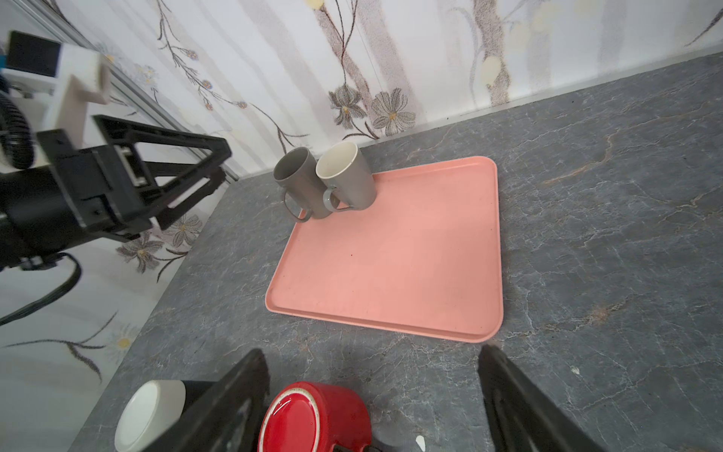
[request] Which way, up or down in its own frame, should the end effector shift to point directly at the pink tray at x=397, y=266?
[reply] It's down in the gripper's frame.
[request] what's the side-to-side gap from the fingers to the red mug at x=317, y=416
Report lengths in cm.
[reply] From here, 5 centimetres left.
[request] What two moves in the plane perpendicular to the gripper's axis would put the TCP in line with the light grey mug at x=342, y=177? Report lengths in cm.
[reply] Move 4 centimetres left and 4 centimetres down.
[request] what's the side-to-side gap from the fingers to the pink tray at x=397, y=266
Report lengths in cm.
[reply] From here, 4 centimetres right.
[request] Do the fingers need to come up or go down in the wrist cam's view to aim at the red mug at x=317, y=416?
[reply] In the picture, down.
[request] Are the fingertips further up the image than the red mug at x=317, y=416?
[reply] Yes.
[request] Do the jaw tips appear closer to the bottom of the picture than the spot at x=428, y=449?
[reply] No.
